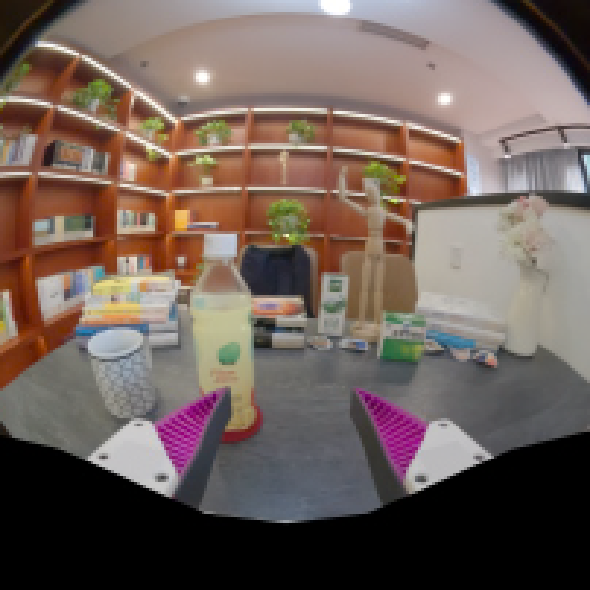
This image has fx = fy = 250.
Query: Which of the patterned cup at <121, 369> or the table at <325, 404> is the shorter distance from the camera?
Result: patterned cup
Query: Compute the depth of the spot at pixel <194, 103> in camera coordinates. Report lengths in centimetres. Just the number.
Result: 198.6
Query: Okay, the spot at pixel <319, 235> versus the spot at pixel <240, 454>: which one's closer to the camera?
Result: spot at pixel <240, 454>
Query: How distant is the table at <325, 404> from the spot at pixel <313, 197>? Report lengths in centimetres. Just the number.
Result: 235.2
